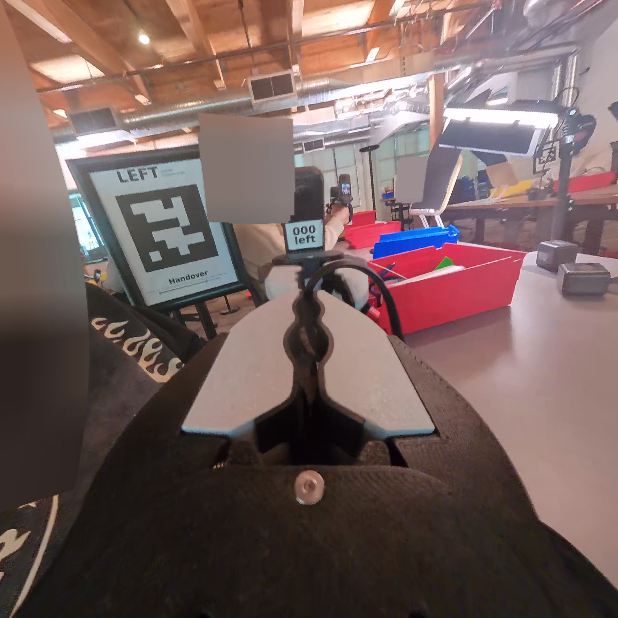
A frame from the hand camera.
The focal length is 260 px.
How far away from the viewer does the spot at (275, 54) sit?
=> 394.7 centimetres
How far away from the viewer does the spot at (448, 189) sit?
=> 107.1 centimetres
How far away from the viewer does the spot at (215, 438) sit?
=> 6.2 centimetres
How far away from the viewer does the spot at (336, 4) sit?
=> 341.8 centimetres
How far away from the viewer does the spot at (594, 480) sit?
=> 21.3 centimetres
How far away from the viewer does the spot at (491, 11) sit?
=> 325.6 centimetres
